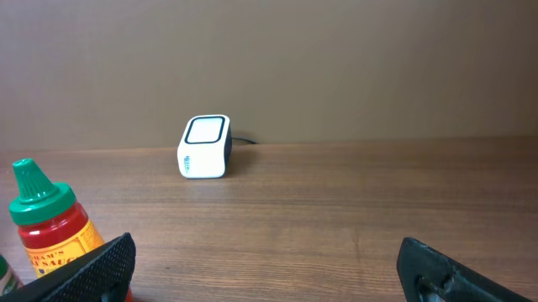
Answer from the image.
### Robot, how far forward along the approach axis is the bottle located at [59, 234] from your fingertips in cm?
8.6cm

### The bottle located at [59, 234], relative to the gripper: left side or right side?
left

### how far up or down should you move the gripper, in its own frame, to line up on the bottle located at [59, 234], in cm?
down by 7.1cm

